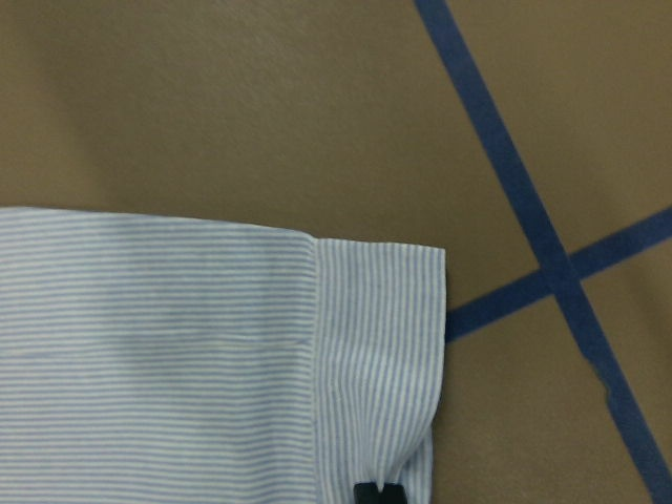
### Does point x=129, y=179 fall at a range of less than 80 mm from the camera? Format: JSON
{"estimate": false}

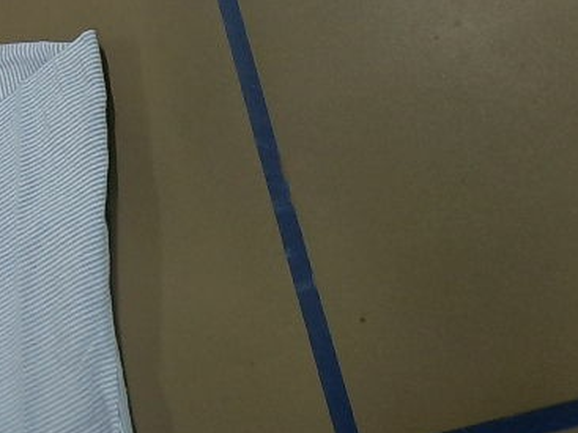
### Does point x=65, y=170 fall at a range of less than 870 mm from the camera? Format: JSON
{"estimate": true}

